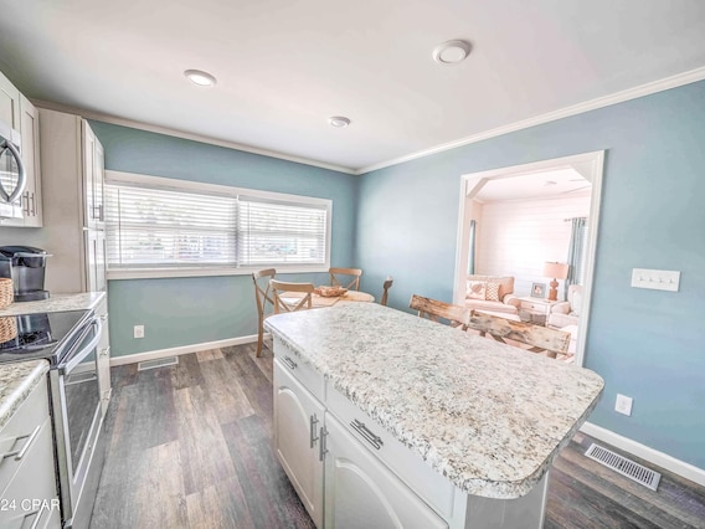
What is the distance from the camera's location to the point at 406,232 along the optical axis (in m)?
3.54

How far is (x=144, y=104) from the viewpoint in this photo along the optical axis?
2.47 m

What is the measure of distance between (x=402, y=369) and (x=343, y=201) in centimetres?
352

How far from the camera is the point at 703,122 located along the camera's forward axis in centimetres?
155

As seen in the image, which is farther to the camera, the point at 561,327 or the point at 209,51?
the point at 561,327

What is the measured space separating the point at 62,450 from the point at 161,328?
2317mm

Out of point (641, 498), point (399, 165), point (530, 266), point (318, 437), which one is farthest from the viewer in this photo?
point (530, 266)

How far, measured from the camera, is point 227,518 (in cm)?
144

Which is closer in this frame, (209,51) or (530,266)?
(209,51)

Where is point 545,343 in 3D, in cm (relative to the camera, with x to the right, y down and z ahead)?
(88, 36, 126)

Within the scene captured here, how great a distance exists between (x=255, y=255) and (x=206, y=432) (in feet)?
6.81

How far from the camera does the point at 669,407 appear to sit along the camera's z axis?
169 cm

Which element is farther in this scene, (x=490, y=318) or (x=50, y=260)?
(x=50, y=260)

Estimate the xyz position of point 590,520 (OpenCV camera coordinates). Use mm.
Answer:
(1203, 1291, 1395)

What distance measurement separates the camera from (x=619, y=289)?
1874 millimetres

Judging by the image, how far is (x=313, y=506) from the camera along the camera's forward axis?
1.26 meters

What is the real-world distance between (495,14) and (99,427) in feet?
9.34

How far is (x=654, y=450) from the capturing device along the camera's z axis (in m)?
1.75

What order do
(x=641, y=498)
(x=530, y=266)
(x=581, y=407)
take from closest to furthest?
1. (x=581, y=407)
2. (x=641, y=498)
3. (x=530, y=266)

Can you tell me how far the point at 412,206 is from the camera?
3.44 m

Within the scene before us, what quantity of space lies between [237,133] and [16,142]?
1.65m

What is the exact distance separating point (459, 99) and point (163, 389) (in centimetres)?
332

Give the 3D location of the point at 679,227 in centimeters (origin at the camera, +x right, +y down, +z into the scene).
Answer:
(198, -22, 164)
